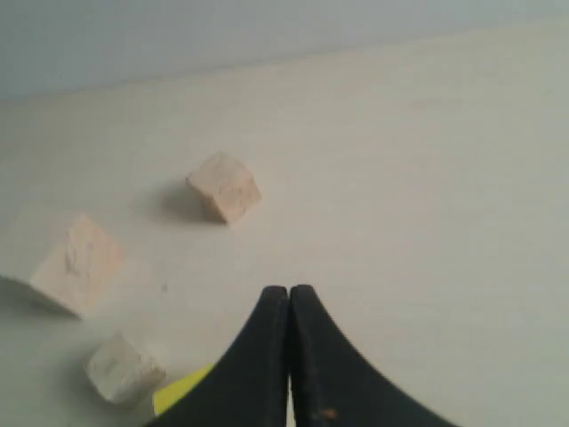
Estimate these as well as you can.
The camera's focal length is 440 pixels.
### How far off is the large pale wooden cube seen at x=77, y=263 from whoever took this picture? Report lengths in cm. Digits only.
40.9

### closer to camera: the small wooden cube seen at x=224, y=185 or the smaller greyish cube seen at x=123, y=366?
smaller greyish cube

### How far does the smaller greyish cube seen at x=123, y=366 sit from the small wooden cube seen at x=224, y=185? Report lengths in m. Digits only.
0.177

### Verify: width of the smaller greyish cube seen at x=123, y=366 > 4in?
No

